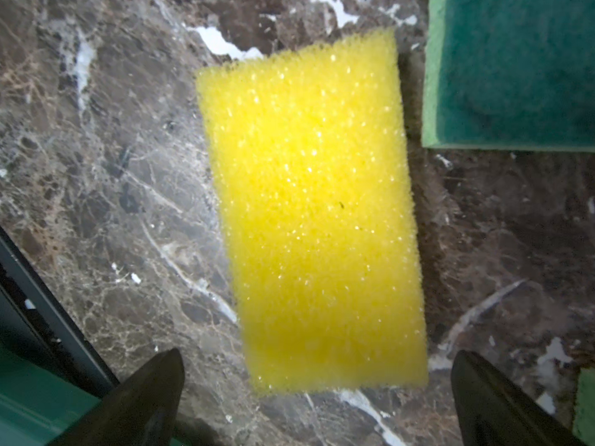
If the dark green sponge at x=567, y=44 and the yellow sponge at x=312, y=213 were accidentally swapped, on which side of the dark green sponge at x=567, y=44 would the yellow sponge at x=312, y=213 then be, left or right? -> right
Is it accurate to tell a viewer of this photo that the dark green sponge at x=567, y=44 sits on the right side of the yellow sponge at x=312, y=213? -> yes
